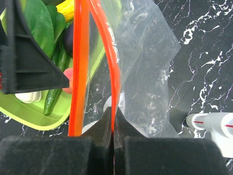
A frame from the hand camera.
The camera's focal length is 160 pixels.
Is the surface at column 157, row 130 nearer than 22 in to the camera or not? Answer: Yes
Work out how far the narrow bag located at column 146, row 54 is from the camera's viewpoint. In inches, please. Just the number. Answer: 16
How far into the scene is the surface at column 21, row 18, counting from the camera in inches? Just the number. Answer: 7
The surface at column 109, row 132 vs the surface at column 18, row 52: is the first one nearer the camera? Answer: Yes
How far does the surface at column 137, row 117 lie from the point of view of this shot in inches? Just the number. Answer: 15
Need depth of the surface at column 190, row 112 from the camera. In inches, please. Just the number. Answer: 15
